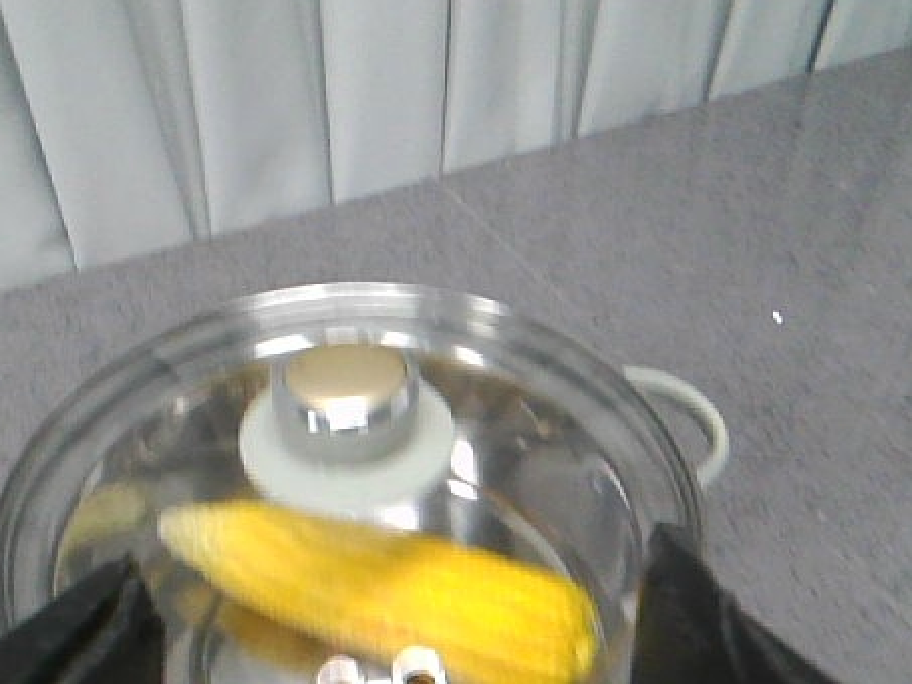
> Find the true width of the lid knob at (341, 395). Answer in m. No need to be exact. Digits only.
0.04
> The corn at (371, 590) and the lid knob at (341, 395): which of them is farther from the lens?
corn
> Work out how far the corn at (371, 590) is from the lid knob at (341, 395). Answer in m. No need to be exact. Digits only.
0.10
